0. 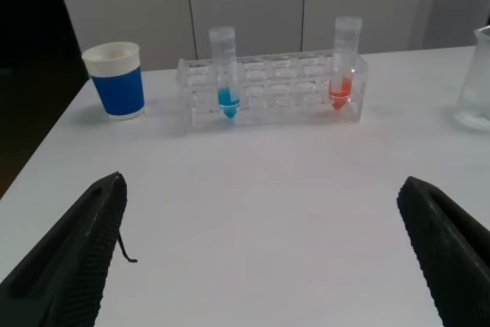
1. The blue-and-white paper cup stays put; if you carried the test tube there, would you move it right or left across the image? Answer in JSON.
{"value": "left"}
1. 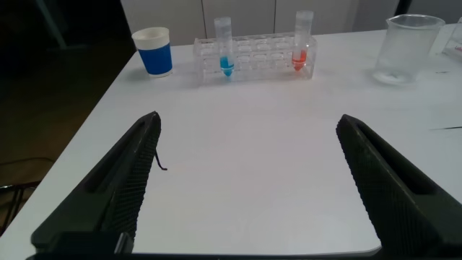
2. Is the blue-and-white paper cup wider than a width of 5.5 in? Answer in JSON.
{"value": false}
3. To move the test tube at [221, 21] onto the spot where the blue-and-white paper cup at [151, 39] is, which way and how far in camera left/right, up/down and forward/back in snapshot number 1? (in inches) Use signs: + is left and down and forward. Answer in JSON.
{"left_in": 5.6, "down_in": 0.9, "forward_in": 1.1}
